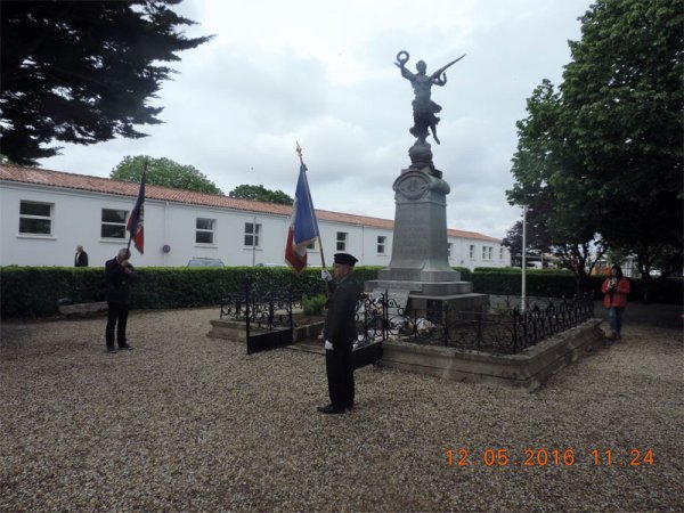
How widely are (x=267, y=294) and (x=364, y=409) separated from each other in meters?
4.19

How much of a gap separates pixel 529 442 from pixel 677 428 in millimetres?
1851

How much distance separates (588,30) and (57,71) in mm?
13532

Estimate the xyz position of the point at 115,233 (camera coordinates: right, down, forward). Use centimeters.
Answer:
(-1083, -112, 2111)

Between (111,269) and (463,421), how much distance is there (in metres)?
6.75

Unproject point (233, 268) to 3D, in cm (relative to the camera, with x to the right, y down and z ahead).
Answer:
(-413, 45, 1675)

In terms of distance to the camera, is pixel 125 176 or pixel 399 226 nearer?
pixel 399 226

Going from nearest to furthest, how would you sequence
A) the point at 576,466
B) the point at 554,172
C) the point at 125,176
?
the point at 576,466 → the point at 554,172 → the point at 125,176

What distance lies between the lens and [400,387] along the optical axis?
5.96 meters

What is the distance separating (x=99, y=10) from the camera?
20.8 feet

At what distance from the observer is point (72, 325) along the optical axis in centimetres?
1108

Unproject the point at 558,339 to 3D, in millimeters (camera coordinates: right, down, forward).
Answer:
(3735, 1429, 7629)

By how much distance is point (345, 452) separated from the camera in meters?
3.97

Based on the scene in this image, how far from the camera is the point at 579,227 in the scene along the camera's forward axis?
1347 centimetres

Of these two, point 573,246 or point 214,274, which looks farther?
point 573,246

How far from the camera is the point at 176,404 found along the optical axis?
206 inches

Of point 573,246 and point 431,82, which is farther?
point 573,246

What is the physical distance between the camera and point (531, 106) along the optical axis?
14070 mm

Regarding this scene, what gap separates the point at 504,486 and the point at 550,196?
12773mm

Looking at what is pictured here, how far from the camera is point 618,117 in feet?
34.1

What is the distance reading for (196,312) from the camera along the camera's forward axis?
46.0ft

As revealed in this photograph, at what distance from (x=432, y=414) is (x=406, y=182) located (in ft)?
22.0

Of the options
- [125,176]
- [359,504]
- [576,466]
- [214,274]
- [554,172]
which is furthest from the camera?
[125,176]
